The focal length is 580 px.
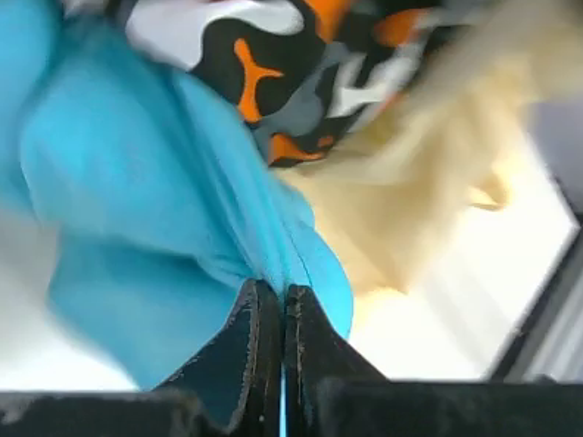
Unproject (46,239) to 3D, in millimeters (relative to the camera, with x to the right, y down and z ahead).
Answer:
(-124, 10, 293)

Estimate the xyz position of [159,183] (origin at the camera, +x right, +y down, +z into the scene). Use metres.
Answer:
(-0.039, -0.010, 0.172)

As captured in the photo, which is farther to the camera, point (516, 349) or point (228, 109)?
point (516, 349)

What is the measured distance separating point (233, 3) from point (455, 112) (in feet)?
0.480

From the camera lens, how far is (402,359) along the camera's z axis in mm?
417

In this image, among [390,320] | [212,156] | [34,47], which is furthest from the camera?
[390,320]

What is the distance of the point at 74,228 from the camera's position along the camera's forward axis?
185mm

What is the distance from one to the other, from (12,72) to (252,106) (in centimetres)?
8.0

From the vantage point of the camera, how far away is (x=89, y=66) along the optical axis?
18.6cm

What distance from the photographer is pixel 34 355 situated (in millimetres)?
284

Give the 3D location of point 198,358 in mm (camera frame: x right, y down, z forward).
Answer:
(-15, 22, 92)

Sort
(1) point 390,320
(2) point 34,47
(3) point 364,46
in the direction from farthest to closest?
(1) point 390,320 > (3) point 364,46 > (2) point 34,47

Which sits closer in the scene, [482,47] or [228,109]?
[228,109]

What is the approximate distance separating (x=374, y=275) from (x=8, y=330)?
205 mm

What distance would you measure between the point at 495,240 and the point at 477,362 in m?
0.104

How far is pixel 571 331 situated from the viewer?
1.754ft

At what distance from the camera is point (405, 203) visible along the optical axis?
32.8 centimetres

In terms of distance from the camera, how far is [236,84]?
0.181 m

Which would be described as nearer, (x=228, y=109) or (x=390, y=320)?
(x=228, y=109)

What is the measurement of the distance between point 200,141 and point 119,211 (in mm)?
33

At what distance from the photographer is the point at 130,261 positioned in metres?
0.186

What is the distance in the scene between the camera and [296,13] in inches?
7.29

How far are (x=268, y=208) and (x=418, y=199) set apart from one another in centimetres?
18.9
